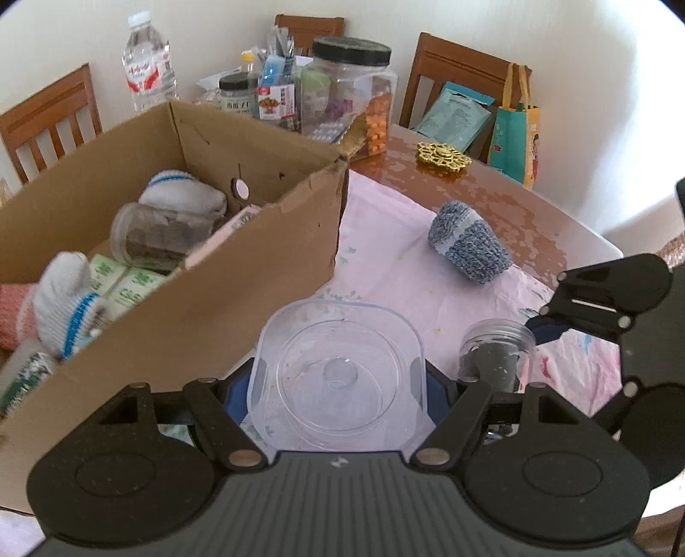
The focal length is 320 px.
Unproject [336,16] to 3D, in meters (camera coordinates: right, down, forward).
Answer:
(-0.009, -1.064, 0.910)

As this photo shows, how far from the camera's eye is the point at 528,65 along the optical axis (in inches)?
25.44

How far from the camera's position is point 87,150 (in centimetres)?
19.9

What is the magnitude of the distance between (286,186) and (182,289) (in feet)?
0.430

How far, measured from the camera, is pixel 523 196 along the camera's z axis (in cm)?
36.6

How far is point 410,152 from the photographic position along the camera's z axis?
406mm

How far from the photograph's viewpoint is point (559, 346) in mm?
222

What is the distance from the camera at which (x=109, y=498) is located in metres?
0.036

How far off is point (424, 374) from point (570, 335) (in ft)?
0.659

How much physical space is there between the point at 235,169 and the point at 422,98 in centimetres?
93.1

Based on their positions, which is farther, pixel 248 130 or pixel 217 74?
pixel 217 74

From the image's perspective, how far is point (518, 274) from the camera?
0.270 meters

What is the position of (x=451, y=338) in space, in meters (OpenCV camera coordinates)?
(0.084, 0.037, 0.226)

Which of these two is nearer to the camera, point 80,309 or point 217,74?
point 80,309

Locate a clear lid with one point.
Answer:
(339, 367)

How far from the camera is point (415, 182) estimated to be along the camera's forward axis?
0.357 m

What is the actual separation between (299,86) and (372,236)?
26.4 centimetres

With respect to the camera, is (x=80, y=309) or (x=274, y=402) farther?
(x=80, y=309)

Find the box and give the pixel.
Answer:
(180, 325)
